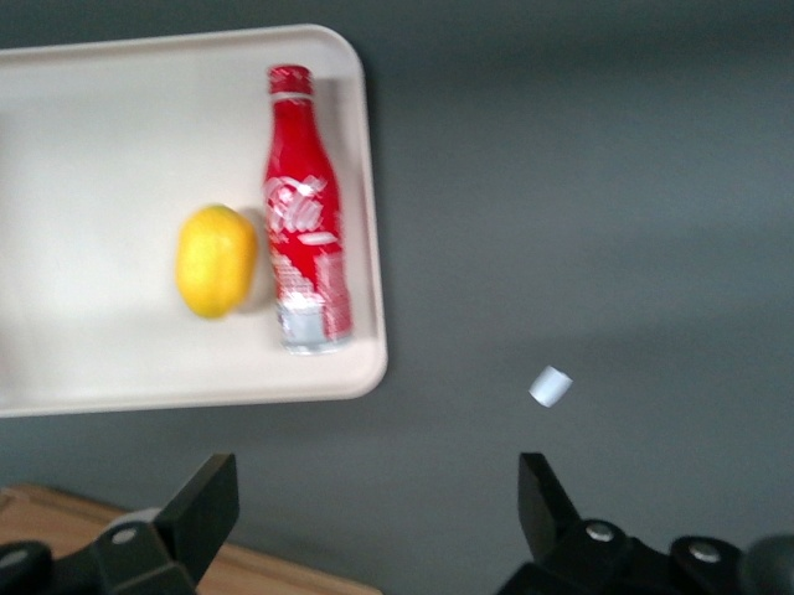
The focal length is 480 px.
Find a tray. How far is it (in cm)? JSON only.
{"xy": [128, 135], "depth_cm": 35.1}
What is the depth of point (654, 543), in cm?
41.1
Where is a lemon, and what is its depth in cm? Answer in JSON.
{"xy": [216, 254], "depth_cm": 32.1}
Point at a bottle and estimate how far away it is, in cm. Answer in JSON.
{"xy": [302, 189], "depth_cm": 31.1}
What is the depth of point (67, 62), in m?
0.341
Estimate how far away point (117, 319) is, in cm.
37.8
